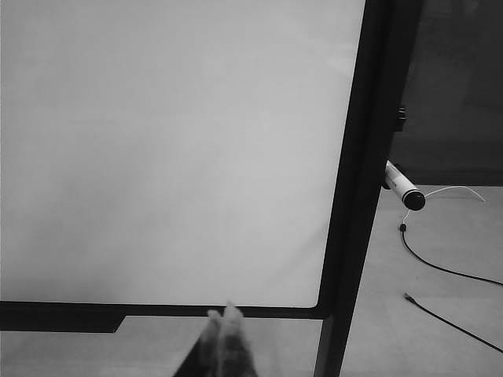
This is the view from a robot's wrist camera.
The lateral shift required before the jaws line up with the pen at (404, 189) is 120 mm to the right.
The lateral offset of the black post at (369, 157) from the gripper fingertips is 99 mm to the right.
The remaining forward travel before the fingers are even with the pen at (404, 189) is 175 mm.
